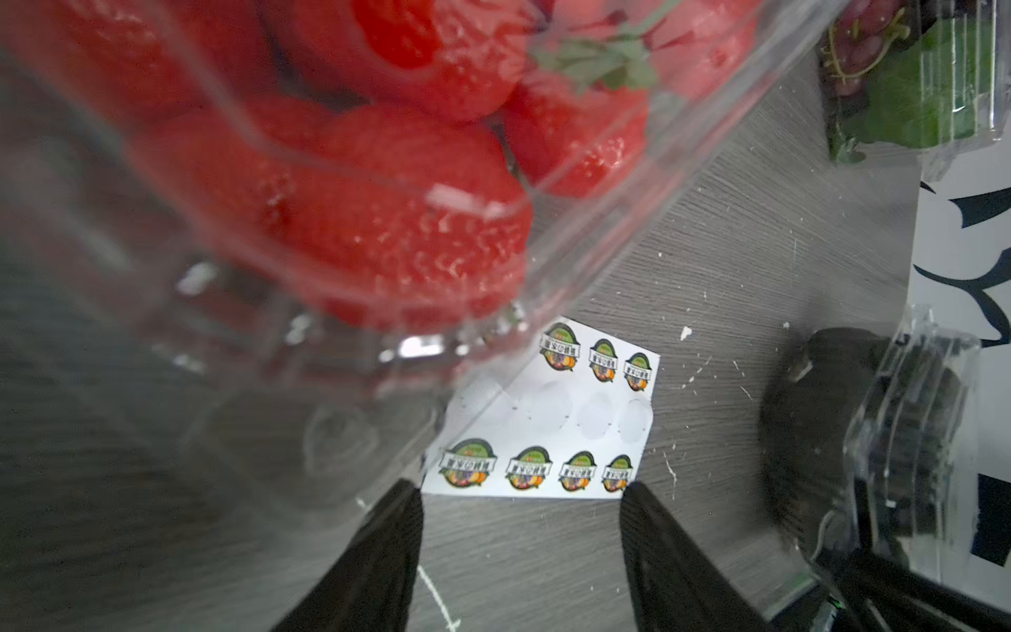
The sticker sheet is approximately three inches in width.
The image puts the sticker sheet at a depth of six inches.
